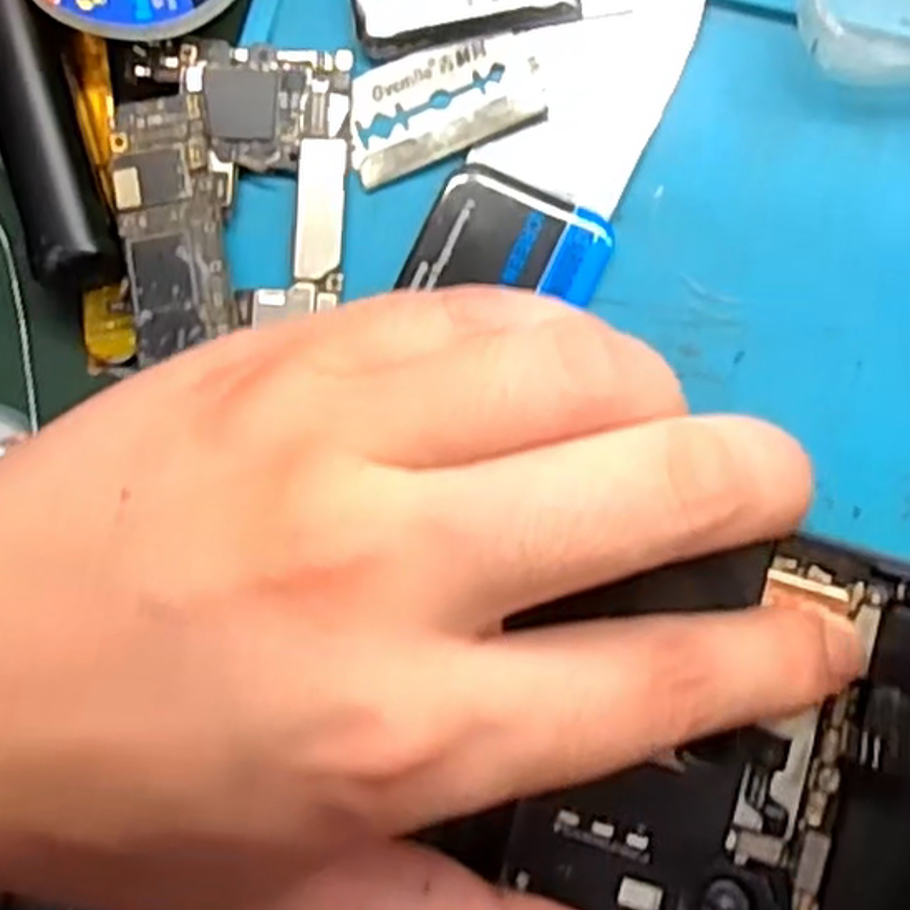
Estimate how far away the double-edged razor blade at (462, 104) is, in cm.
20.5
